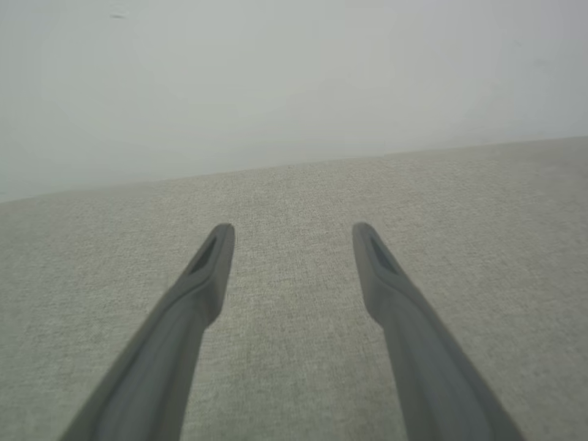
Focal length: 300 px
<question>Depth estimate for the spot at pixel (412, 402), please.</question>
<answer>About 6.2 cm from the camera.</answer>
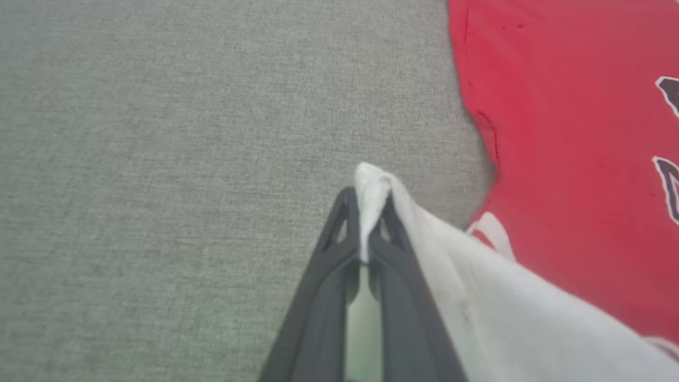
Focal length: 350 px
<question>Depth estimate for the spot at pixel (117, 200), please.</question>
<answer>About 14.8 cm from the camera.</answer>
